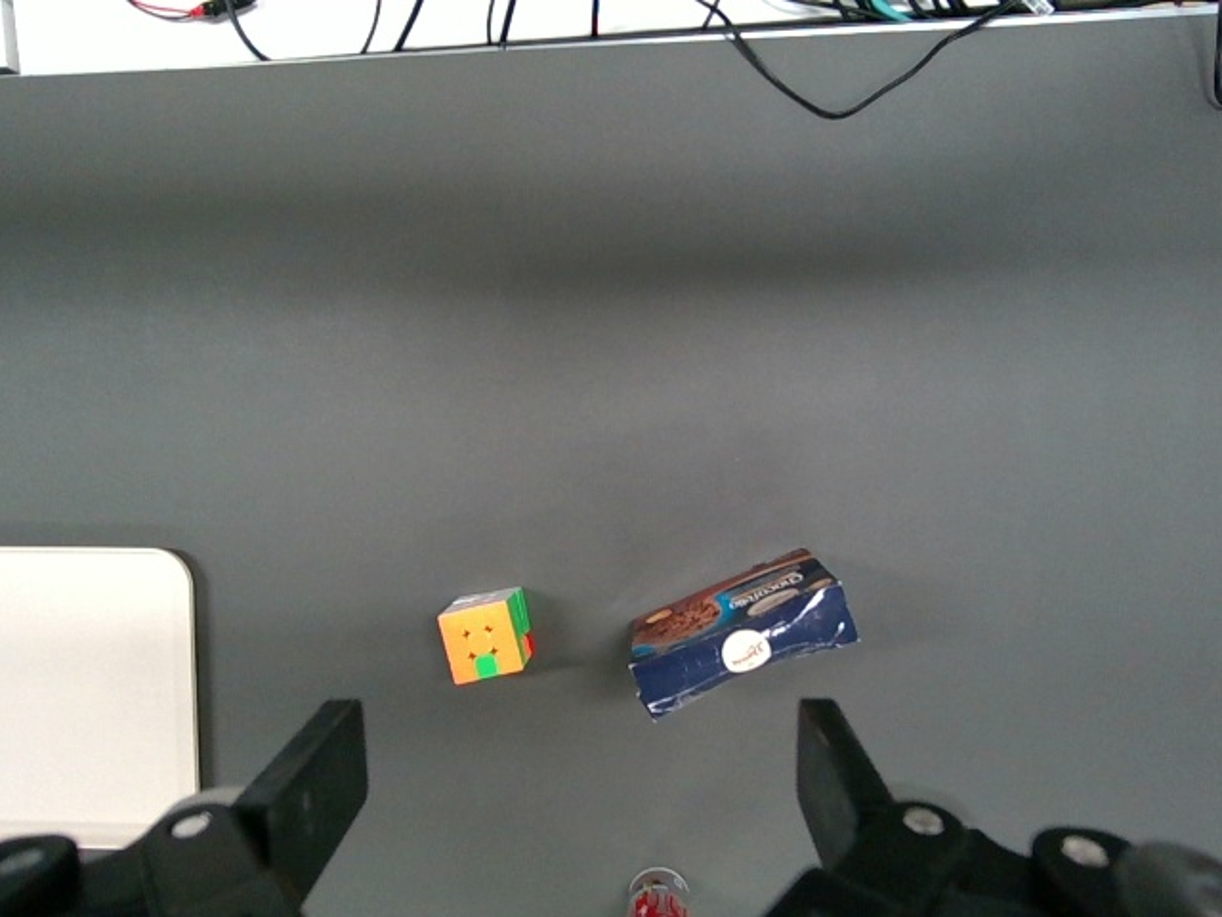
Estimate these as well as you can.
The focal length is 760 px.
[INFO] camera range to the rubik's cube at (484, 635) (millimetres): 556
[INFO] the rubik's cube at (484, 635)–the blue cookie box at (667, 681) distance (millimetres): 142
